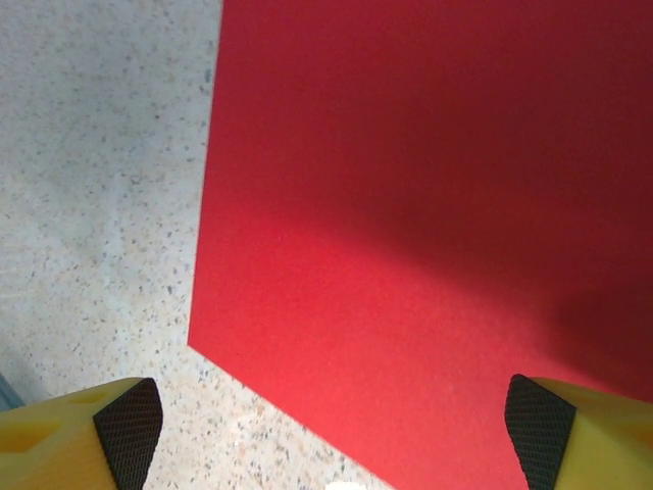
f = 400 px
### Range to the point at (x=555, y=164) in mm?
100 mm

### Quick one: depth of the point at (x=214, y=359) in mm?
190 mm

### From the camera's point of view, is the point at (x=64, y=85) or the point at (x=135, y=39) farther away?
The point at (x=64, y=85)

### Compare the point at (x=171, y=373) with the point at (x=295, y=70): which one is closer to the camera?
The point at (x=295, y=70)

